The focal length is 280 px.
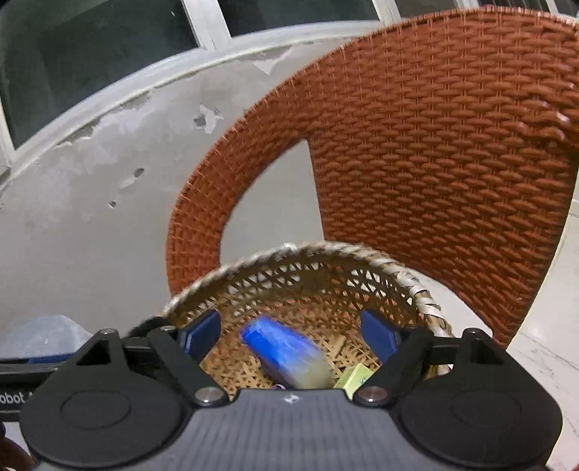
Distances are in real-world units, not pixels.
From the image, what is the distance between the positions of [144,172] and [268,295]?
616 mm

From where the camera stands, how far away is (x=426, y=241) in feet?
0.894

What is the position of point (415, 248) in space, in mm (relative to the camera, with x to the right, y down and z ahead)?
(142, 14, 291)

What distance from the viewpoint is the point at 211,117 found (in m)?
0.746

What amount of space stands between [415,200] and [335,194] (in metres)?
0.121

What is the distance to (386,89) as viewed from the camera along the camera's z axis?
26.2 cm

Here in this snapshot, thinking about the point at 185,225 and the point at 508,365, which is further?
the point at 185,225

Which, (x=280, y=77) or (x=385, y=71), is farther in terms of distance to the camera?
(x=280, y=77)

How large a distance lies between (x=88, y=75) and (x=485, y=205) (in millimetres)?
1016

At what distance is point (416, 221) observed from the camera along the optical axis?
279 mm

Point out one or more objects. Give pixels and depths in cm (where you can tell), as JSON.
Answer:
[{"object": "woven basket", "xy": [292, 253], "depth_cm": 27.5}, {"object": "green box", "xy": [354, 376], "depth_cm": 19.3}, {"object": "blue tissue pack", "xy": [285, 353]}]

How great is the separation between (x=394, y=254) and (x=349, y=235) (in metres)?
0.074

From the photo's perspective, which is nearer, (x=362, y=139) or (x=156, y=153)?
(x=362, y=139)

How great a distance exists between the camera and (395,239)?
314mm

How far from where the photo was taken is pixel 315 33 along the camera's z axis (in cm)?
78.9

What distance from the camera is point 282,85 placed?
37.1 cm

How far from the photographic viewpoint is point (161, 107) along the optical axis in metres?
0.677

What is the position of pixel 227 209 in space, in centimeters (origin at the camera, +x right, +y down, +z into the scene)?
(-10.0, -4.2, 43.9)
